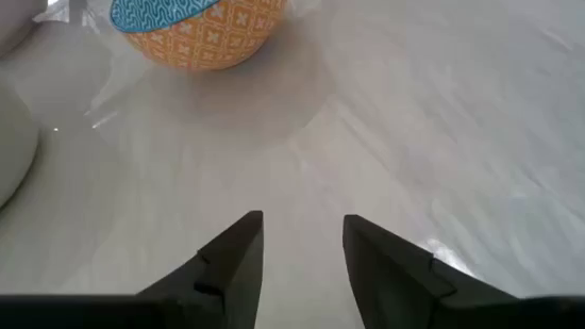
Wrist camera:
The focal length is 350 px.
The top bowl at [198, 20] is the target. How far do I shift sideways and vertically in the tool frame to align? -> 50 millimeters left and 65 millimeters up
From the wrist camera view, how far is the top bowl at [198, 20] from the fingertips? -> 135 millimeters
